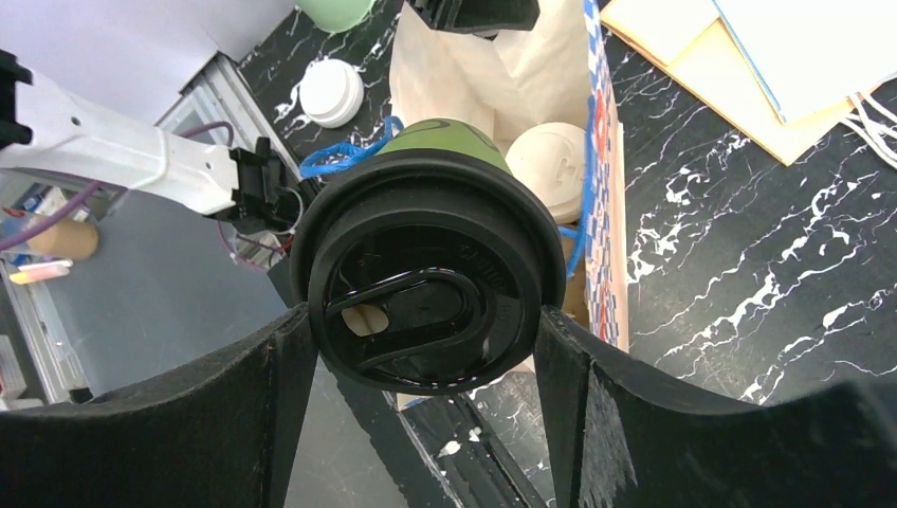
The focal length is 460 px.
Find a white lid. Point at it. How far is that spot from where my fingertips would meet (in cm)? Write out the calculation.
Where the fingertips would meet: pixel (425, 313), depth ≈ 14.9 cm
White lid: pixel (331, 89), depth ≈ 61.1 cm
Forward = object depth − fingertip depth = 61.1 − 14.9 = 46.2 cm
Right of the fingertips ≈ -14.9 cm
Down from the fingertips ≈ -24.4 cm
Distance = √(forward² + right² + down²) = √(46.2² + (-14.9)² + (-24.4)²) = 54.3 cm
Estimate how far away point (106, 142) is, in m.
0.369
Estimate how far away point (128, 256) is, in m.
0.738
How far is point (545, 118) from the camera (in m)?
0.436
